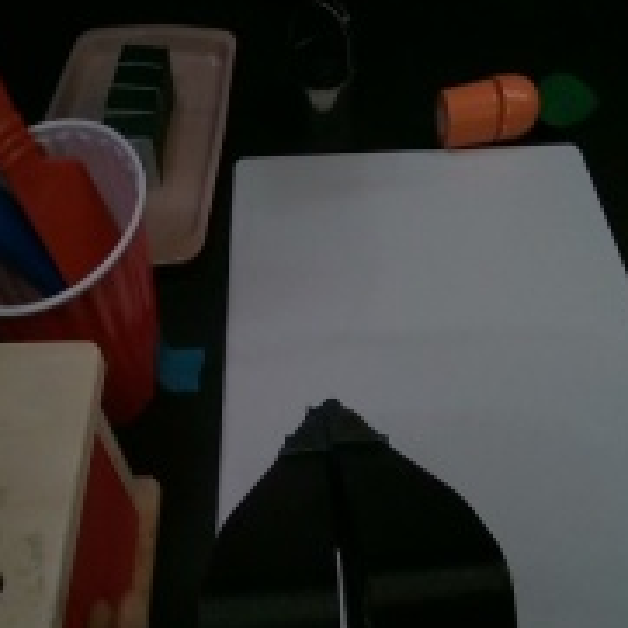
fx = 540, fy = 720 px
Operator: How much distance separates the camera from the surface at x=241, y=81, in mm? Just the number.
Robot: 459
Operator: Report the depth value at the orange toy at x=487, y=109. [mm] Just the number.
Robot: 394
